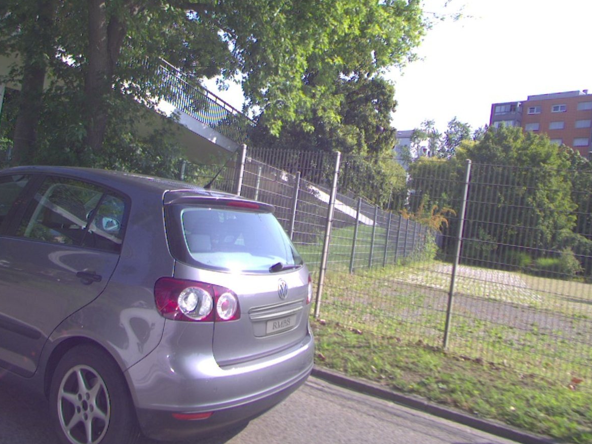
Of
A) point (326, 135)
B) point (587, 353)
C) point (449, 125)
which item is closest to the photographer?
point (587, 353)

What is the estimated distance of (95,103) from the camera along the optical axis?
8.34 m

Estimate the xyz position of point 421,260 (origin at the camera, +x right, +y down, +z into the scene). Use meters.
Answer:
(7.16, 2.10, 29.35)

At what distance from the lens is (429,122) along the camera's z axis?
76.1 meters

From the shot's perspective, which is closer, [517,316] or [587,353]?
[587,353]

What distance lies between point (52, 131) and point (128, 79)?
5.28ft

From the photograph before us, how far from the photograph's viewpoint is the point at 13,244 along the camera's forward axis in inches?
117

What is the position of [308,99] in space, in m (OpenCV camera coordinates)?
(0.22, -2.13, 9.01)

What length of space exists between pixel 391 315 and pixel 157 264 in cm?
573

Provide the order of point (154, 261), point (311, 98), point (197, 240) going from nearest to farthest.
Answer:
point (197, 240)
point (154, 261)
point (311, 98)

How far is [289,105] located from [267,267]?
607 cm

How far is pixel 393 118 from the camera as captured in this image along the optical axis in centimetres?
2219

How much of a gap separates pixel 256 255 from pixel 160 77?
697 cm

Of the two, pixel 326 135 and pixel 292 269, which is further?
pixel 326 135

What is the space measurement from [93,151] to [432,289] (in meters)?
10.0

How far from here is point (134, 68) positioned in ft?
28.2

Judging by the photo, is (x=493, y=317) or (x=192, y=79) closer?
(x=192, y=79)

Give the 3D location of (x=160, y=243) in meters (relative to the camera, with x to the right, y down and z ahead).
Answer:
(-1.03, 0.15, 3.72)

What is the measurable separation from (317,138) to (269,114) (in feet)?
38.3

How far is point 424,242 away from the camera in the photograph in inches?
1192

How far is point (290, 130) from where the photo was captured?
20070 mm

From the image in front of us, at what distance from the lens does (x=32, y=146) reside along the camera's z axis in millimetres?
9206

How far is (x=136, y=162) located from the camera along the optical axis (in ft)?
26.1
